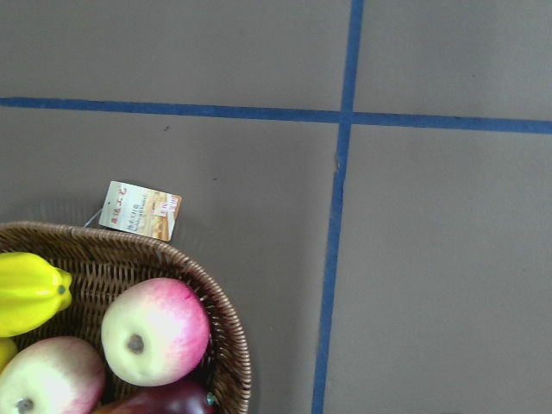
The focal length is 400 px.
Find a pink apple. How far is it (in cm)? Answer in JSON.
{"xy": [156, 323], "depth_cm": 28.4}
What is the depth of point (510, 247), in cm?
31.3
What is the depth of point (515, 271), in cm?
31.4
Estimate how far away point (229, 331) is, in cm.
32.5
